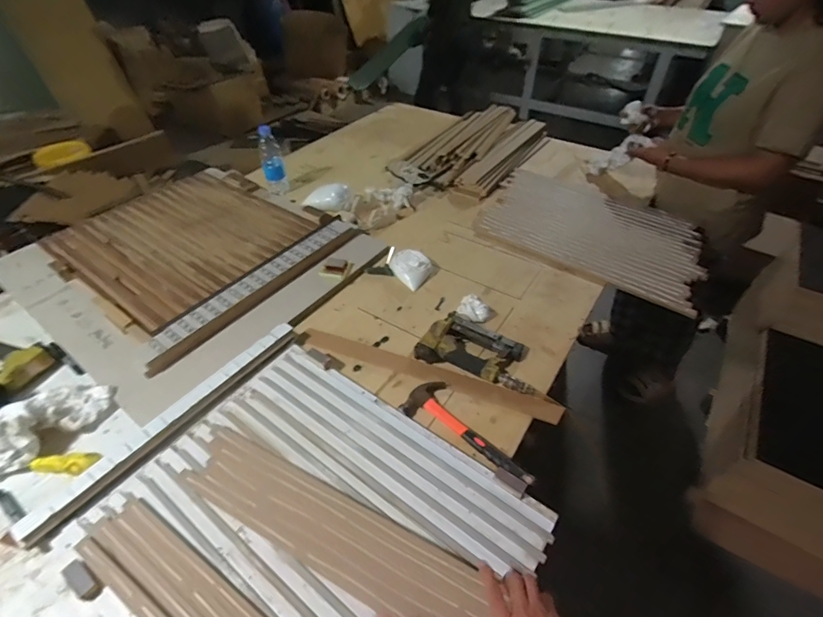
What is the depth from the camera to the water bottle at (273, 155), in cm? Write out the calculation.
Opposite edges: (262, 124), (280, 194)
True span across the line of sight ≈ 22.6 cm
Span in the image = √((280 − 262)² + (194 − 124)²) = 72 px
Focal length ≈ 420 px
Depth = focal length × true span ÷ span in the image = 420 × 22.6 ÷ 72 = 131.8 cm
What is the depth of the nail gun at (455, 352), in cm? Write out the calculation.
Opposite edges: (413, 353), (539, 394)
True span across the line of sight ≈ 27.8 cm
Span in the image = √((539 − 413)² + (394 − 353)²) = 133 px
Depth = focal length × true span ÷ span in the image = 420 × 27.8 ÷ 133 = 87.8 cm
